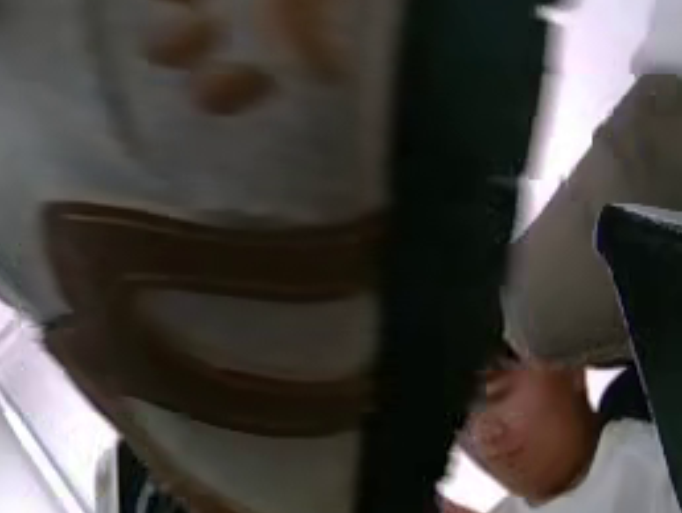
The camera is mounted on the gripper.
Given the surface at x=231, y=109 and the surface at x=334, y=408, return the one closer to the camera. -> the surface at x=231, y=109
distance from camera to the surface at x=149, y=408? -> 102 millimetres
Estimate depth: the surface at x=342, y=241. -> 90 millimetres
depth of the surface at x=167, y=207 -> 87 millimetres
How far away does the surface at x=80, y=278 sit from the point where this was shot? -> 93 millimetres
